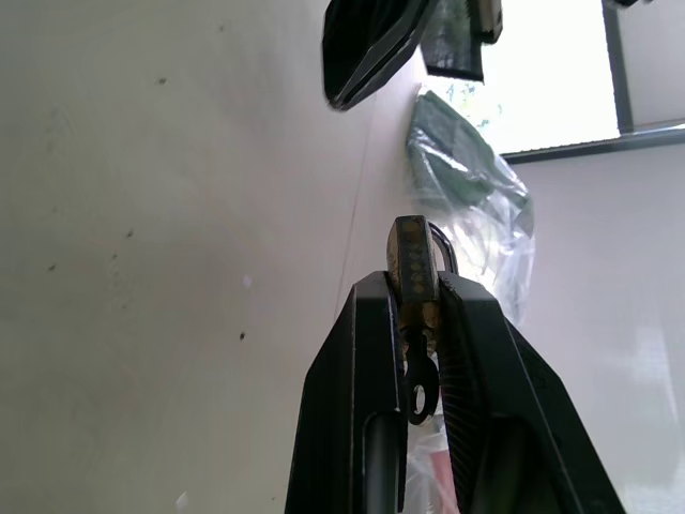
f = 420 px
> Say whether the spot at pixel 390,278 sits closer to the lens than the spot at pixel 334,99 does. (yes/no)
yes
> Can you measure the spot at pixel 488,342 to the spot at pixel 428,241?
approximately 3.2 centimetres
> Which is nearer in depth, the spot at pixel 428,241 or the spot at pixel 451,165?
the spot at pixel 428,241
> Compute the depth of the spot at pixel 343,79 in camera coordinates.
approximately 12.4 centimetres
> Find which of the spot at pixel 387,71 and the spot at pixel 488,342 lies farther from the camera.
the spot at pixel 387,71
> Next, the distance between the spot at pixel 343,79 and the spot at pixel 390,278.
approximately 6.5 centimetres
